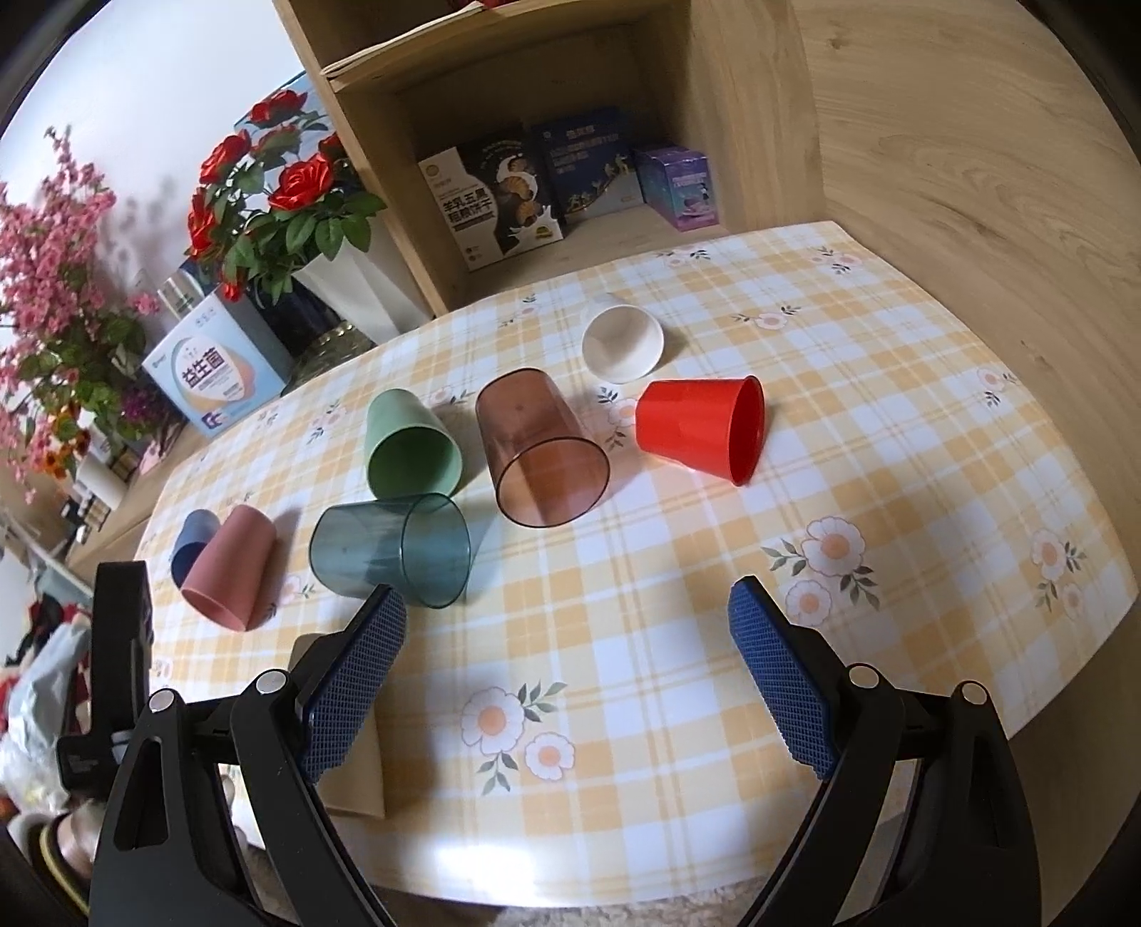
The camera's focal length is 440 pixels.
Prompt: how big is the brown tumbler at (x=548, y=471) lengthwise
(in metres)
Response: approx. 0.107 meters

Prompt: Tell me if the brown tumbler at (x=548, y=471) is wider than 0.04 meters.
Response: yes

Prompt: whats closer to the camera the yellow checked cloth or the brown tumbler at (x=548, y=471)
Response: the yellow checked cloth

